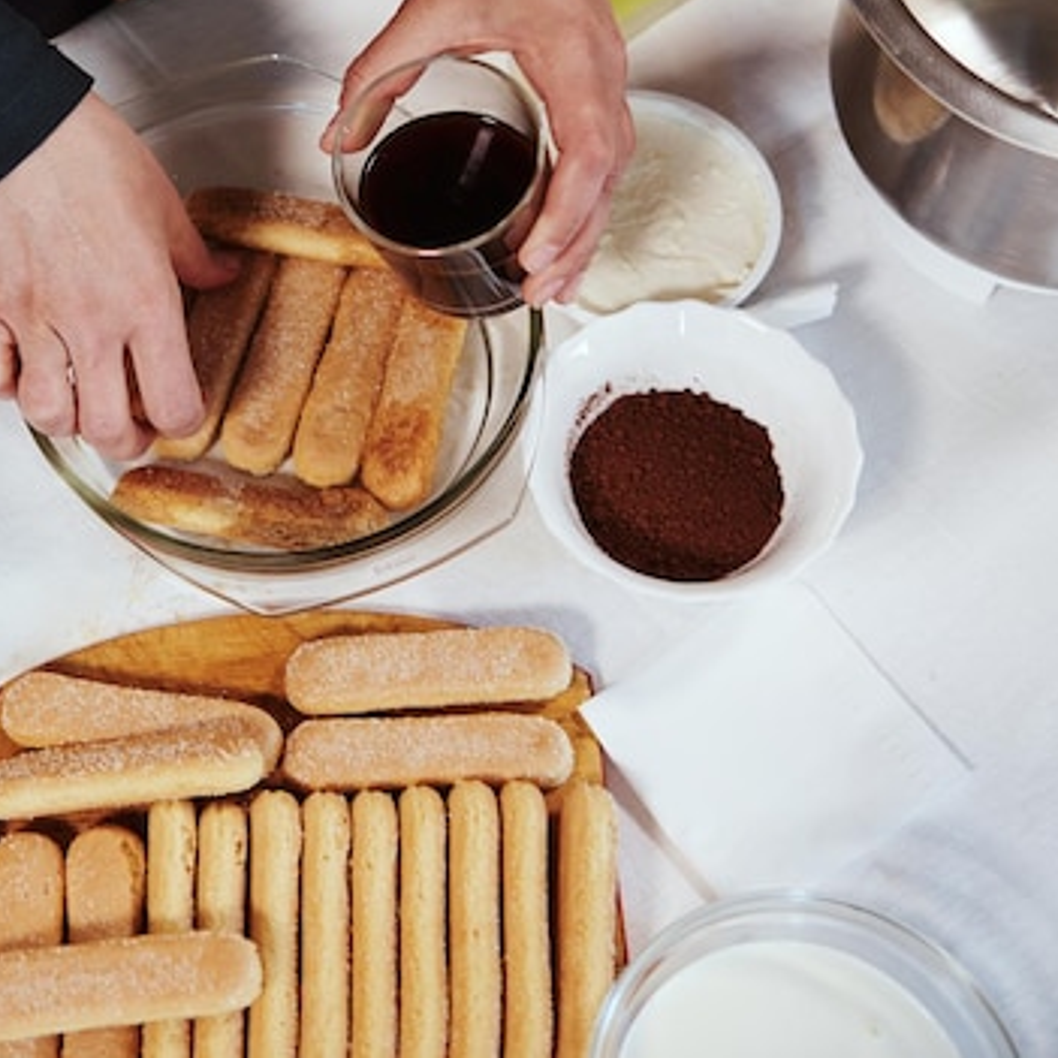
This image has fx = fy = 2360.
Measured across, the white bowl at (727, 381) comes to 122 millimetres.
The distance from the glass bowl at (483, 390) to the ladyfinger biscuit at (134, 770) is 196 millimetres.
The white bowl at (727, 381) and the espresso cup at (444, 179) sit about 136 millimetres from each other.
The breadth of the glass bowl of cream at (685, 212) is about 77 millimetres.
